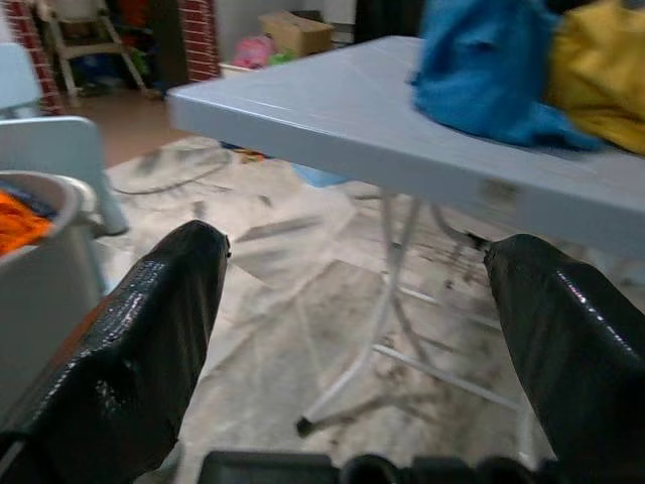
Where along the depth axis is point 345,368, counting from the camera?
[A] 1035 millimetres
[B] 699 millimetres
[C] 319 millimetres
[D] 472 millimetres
[A]
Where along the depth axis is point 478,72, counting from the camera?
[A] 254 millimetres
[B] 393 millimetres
[B]
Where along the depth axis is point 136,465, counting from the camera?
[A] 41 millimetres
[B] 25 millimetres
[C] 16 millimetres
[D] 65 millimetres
[D]
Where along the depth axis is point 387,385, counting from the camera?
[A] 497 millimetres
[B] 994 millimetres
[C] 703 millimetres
[B]
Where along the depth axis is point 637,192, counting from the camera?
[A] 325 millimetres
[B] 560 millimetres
[A]
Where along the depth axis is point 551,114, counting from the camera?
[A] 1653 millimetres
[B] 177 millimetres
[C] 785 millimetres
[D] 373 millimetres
[D]
